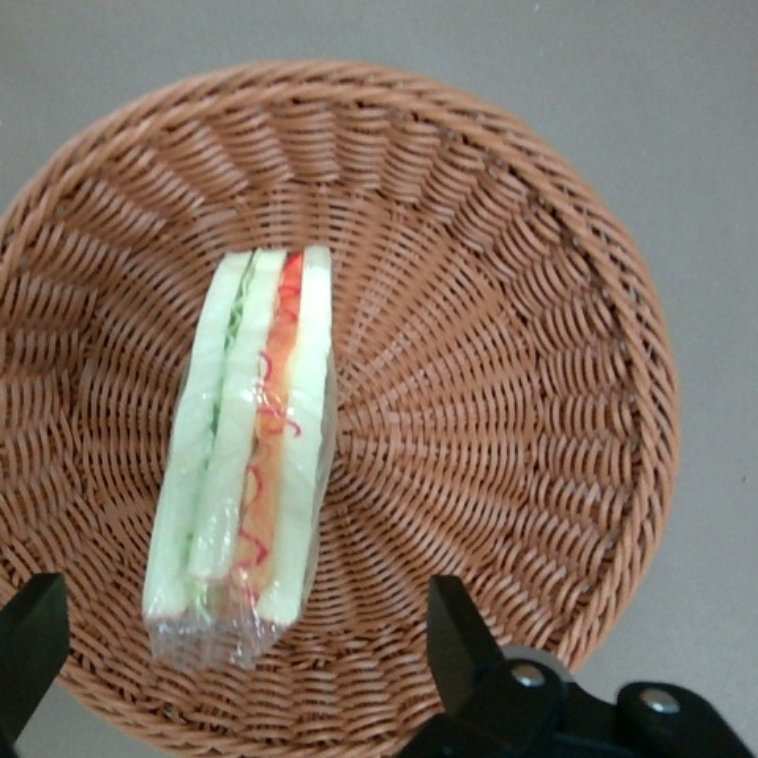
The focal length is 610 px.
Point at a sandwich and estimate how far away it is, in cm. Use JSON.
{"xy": [247, 450], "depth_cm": 18.8}
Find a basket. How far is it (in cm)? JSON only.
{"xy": [484, 316], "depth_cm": 27.5}
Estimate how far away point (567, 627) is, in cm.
25.3
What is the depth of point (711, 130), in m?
0.276
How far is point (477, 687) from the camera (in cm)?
10.5
